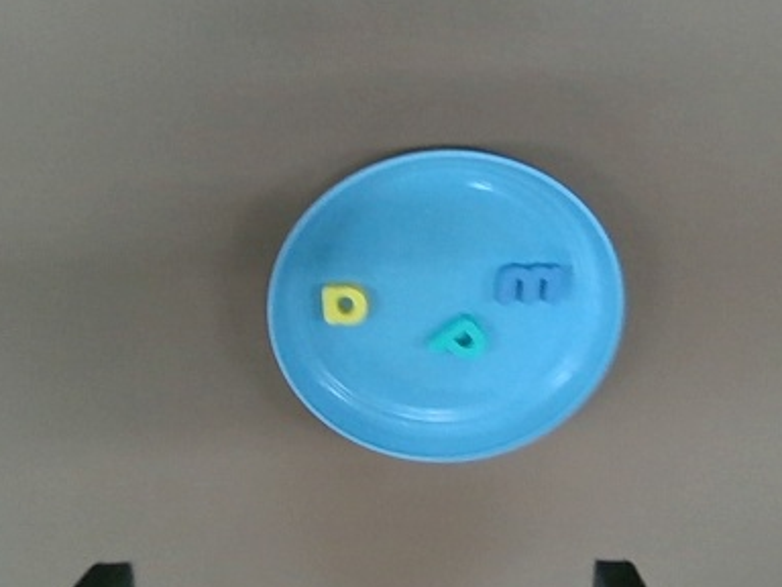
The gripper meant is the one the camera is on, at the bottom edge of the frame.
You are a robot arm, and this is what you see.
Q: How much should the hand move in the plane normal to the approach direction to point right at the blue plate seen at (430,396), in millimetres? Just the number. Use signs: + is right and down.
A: [+19, +36]
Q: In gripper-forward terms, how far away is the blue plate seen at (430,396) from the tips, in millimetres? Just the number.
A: 319
